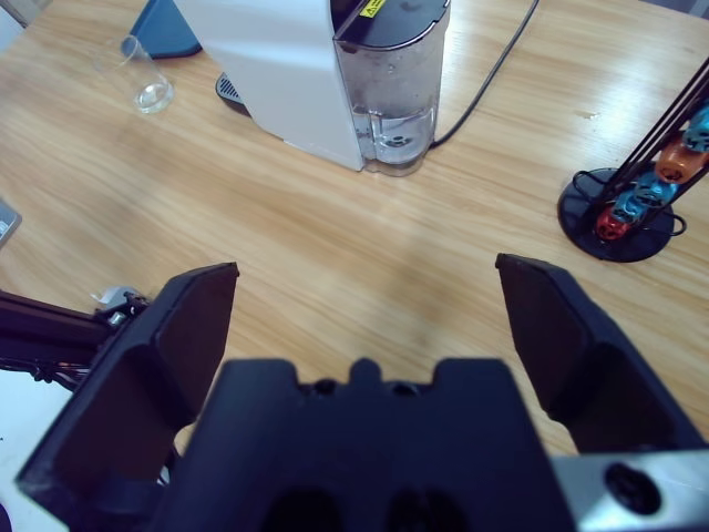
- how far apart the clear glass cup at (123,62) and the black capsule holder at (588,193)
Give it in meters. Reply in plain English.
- distance from the clear glass cup at (123,62) to the black capsule holder at (588,193) is roughly 0.618 meters
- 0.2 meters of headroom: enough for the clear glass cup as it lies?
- yes
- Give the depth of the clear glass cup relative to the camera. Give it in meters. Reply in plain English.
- The camera is separated from the clear glass cup by 0.444 meters.
